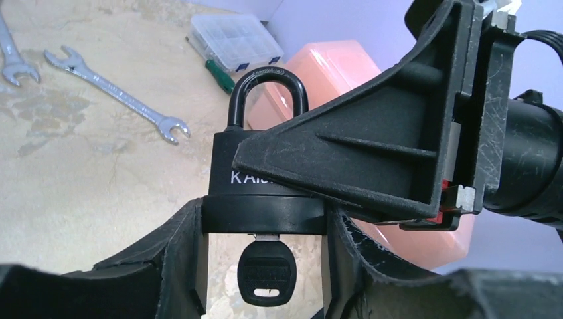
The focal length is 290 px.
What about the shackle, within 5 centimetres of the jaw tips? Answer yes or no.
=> No
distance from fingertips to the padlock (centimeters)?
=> 3 centimetres
